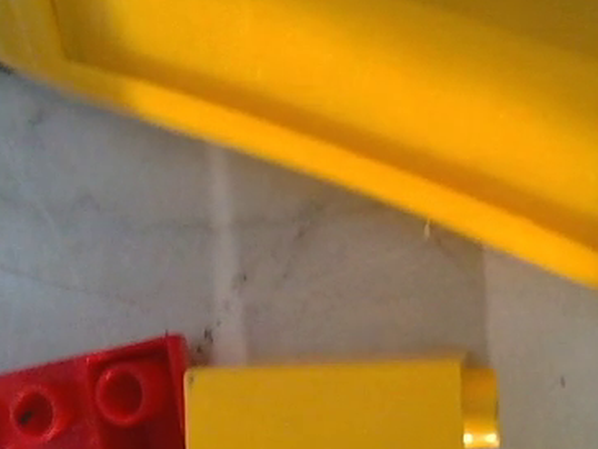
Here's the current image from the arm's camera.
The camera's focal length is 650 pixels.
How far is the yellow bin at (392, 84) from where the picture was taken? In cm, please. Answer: 7.7 cm
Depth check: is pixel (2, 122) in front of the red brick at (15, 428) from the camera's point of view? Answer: no
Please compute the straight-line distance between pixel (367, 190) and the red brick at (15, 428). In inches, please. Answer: 2.8 in
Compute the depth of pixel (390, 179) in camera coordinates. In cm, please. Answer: 8.4 cm
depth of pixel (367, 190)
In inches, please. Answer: 3.4 in
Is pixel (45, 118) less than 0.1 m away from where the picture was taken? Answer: no
